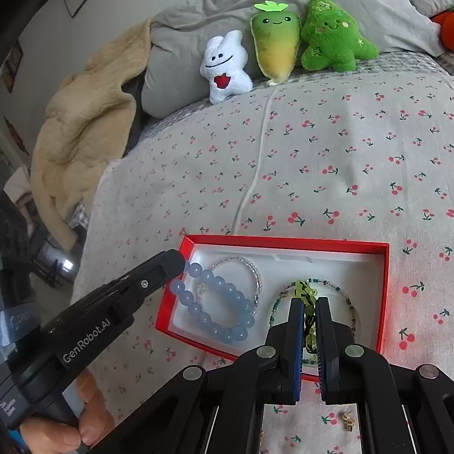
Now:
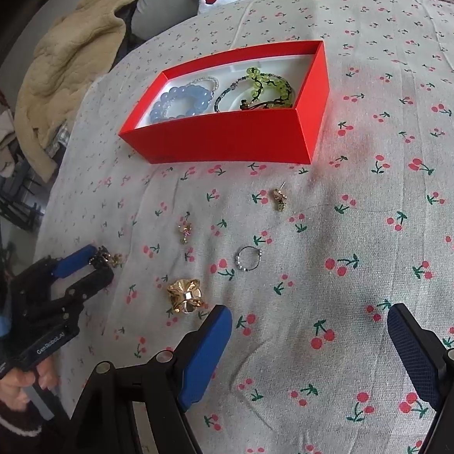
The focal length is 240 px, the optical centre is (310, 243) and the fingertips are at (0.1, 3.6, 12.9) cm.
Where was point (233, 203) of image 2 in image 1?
[303, 422]
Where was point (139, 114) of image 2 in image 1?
[171, 303]
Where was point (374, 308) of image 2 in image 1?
out of view
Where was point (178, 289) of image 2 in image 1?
out of view
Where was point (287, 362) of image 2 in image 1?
out of view
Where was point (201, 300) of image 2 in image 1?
out of view
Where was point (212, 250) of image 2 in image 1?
out of view
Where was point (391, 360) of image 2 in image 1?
out of view
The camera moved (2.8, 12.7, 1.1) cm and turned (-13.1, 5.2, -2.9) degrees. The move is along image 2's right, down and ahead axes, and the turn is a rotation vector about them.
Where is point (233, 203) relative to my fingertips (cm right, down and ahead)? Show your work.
Same point in image 1: (303, 422)
Lens distortion: too large to triangulate
Depth: about 16.3 cm
Right of the camera: about -5.5 cm
Down from the camera: about -2.8 cm
From the fingertips = (right, down, depth) - fingertips = (-5.5, -2.8, 16.3) - (0.1, 3.6, 12.9) = (-5.6, -6.4, 3.4) cm
Between the fingers? no
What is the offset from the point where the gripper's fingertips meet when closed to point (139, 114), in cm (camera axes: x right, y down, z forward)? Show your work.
Same point in image 1: (171, 303)
Lens distortion: too large to triangulate
Depth: about 16.5 cm
Right of the camera: about -16.7 cm
Down from the camera: about -12.6 cm
From the fingertips = (right, down, depth) - fingertips = (-16.7, -12.6, 16.5) - (0.1, 3.6, 12.9) = (-16.8, -16.2, 3.6) cm
Between the fingers? no
